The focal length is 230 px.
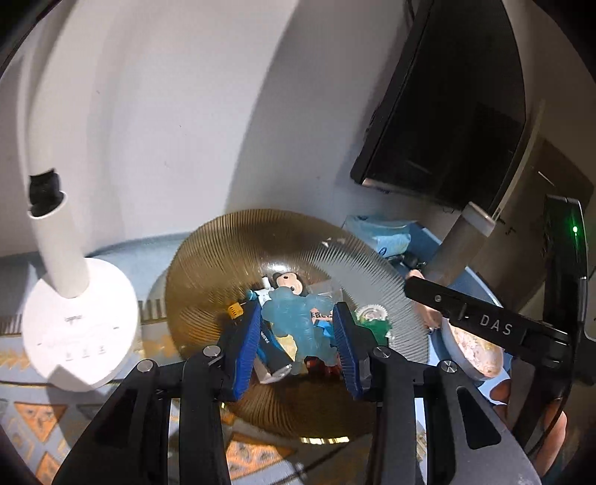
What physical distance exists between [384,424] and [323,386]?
0.540 ft

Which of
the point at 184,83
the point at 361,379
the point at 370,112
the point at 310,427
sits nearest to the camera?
the point at 361,379

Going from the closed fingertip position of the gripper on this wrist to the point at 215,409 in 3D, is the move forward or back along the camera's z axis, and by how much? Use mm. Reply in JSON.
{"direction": "back", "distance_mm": 77}

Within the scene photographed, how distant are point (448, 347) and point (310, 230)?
0.947 feet

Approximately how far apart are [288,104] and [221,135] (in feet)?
0.282

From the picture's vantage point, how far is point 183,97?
0.558 ft

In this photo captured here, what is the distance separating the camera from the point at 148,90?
0.144m

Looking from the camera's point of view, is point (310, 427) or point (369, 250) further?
point (369, 250)

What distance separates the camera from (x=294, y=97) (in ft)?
0.744

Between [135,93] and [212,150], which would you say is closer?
[135,93]

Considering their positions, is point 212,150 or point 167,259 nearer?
point 212,150

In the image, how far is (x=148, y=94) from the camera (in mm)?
147

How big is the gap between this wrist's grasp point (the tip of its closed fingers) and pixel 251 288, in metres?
0.153

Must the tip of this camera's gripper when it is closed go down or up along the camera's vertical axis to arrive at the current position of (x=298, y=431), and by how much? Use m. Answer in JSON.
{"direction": "down", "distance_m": 0.089}

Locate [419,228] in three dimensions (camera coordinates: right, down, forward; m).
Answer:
(0.286, -0.047, 0.475)

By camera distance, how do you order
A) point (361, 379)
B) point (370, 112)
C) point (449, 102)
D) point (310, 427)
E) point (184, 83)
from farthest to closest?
point (370, 112), point (449, 102), point (184, 83), point (310, 427), point (361, 379)

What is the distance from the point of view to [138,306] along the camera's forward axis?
0.197 metres

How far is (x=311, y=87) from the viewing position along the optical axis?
226 mm

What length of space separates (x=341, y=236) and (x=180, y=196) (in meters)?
0.220

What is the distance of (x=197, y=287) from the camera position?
0.212 metres

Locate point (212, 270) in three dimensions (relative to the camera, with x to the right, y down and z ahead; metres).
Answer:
(-0.091, 0.023, 0.240)

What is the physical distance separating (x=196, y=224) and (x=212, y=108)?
150 millimetres

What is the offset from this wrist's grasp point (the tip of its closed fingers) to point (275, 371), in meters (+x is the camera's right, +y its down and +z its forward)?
(-0.016, 0.062, 0.033)

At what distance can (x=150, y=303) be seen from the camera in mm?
207

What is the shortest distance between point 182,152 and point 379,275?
287 millimetres

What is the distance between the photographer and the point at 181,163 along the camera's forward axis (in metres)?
0.218

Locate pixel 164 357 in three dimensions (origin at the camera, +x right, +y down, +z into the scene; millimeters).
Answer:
(-123, 102, 172)
